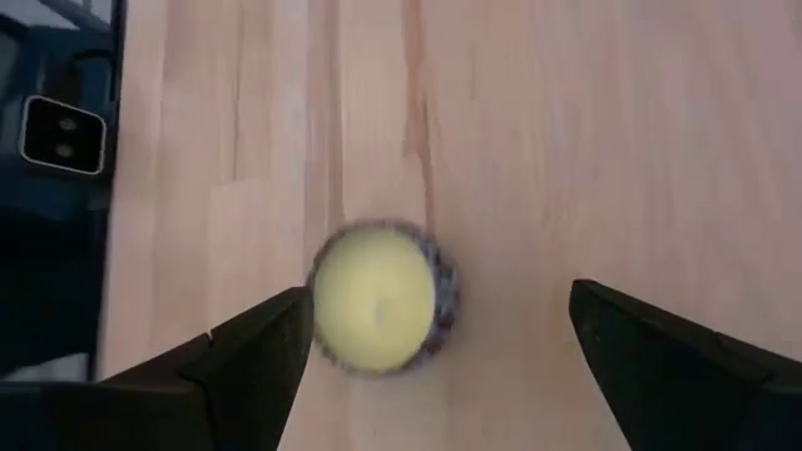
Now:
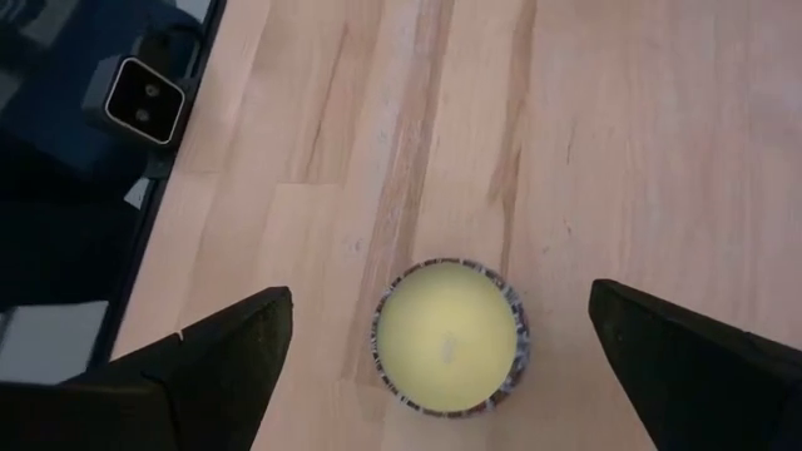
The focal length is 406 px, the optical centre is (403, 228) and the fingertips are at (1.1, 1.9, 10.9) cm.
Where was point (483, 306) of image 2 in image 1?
[400, 263]
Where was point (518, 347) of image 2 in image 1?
[438, 297]
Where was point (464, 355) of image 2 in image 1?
[390, 312]
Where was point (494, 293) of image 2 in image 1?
[408, 249]
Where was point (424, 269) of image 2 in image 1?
[342, 241]
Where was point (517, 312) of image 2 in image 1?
[434, 263]
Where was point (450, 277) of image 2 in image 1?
[366, 240]
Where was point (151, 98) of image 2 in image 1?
[68, 132]
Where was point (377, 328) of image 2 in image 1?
[313, 305]
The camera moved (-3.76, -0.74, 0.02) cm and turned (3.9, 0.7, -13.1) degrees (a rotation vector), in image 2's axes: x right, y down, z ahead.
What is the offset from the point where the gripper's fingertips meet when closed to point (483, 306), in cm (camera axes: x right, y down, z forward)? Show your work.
Same point in image 1: (400, 263)
Lens distortion: small
Corrected for the turn = (400, 263) rotated by (-3.9, -0.7, 13.1) degrees = (384, 289)
Disparity in x = 384 - 483 = -99 px
Pixels from centre = 384 - 403 = -19 px
Depth = (focal length * move right - pixels from centre * move ahead) / disparity = (406 * (-3.76) - (-19) * 0.02) / (-99) = (-1526.56 - (-0.38)) / (-99) = -1526.18 / (-99) = 15.4 cm
Right of the camera = (x - centre x) * depth / focal length = (483 - 403) * 15.4 / 406 = 3.0 cm
Down from the camera = (y - centre y) * depth / focal length = (306 - 228) * 15.4 / 406 = 3.0 cm
Offset = (right, down, depth) - fingertips = (3.0, 3.0, 15.4) - (1.1, 1.9, 10.9) = (1.9, 1.1, 4.5) cm
If I closed now, would that point be between the fingertips? no
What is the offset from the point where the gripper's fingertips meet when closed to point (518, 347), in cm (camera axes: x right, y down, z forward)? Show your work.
Same point in image 1: (438, 297)
Lens distortion: small
Corrected for the turn = (438, 297) rotated by (-3.9, -0.7, 13.1) degrees = (414, 331)
Disparity in x = 414 - 518 = -104 px
Pixels from centre = 414 - 403 = 11 px
Depth = (focal length * move right - pixels from centre * move ahead) / disparity = (406 * (-3.76) - 11 * 0.02) / (-104) = (-1526.56 - 0.22) / (-104) = -1526.78 / (-104) = 14.7 cm
Right of the camera = (x - centre x) * depth / focal length = (518 - 403) * 14.7 / 406 = 4.2 cm
Down from the camera = (y - centre y) * depth / focal length = (347 - 228) * 14.7 / 406 = 4.3 cm
Offset = (right, down, depth) - fingertips = (4.2, 4.3, 14.7) - (1.1, 1.9, 10.9) = (3.1, 2.4, 3.8) cm
If I closed now, would that point be between the fingertips? no
